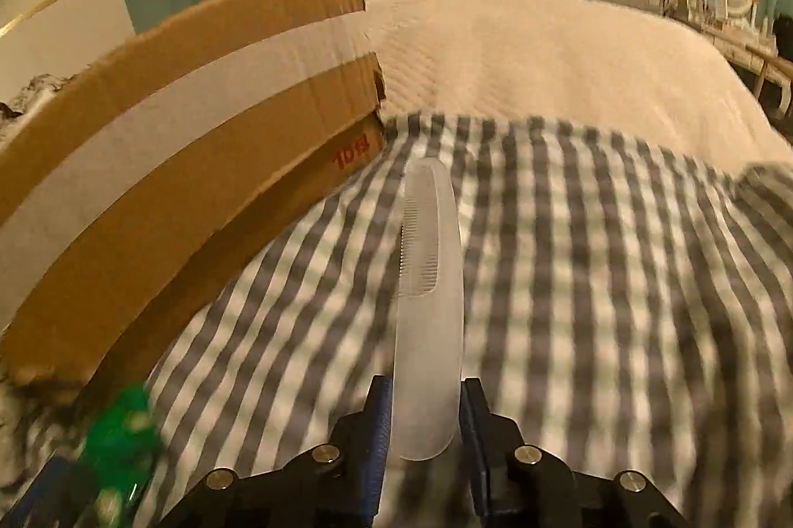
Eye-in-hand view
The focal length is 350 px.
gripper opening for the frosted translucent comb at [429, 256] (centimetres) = 2.6
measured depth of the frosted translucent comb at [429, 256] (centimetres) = 15.0
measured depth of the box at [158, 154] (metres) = 0.101
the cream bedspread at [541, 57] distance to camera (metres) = 0.265
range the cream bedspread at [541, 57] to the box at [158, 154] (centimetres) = 32.0
